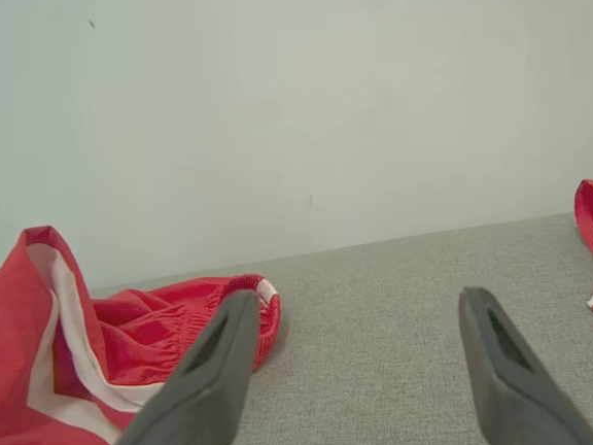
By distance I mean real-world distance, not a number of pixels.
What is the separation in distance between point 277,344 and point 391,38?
1.217 feet

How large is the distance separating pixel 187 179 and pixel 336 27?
25.3 cm

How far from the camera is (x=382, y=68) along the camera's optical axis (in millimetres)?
566

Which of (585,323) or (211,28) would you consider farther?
(211,28)

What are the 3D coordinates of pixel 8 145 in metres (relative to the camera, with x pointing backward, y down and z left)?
(-0.695, -0.091, 0.351)

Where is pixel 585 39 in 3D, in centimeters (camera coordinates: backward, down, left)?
(-50.9, -19.2, -30.0)

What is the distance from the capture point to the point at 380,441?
9.19 inches

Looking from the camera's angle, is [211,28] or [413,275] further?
[211,28]

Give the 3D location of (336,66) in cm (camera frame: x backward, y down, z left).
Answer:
(-57.6, -16.9, -4.6)

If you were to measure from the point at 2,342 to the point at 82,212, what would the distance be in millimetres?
484

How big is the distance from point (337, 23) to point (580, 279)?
378 millimetres

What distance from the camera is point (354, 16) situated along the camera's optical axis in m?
0.56

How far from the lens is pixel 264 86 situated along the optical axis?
1.970ft

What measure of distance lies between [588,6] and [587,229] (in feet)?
0.90

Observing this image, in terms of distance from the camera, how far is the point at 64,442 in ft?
0.76

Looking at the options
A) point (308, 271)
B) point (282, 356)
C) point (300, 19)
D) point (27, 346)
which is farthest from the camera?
point (300, 19)

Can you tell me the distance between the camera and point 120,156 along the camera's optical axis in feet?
2.19

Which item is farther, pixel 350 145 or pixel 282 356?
pixel 350 145

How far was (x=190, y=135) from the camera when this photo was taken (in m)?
0.64

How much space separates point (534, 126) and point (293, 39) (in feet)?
0.92

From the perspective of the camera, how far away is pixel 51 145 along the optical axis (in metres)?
0.68

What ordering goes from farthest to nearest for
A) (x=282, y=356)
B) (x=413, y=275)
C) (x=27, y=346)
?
(x=413, y=275) > (x=282, y=356) > (x=27, y=346)

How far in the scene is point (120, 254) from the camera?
0.72 meters
